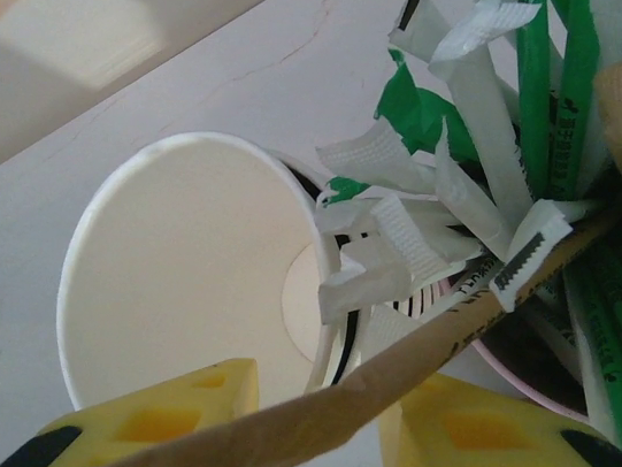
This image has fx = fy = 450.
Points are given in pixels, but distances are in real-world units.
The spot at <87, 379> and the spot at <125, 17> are 0.374 metres apart.
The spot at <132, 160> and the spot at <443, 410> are 0.102 metres apart.
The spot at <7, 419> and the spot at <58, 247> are 0.177 metres apart.
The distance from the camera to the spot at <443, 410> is 0.071 metres.
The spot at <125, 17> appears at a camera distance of 0.401 metres.
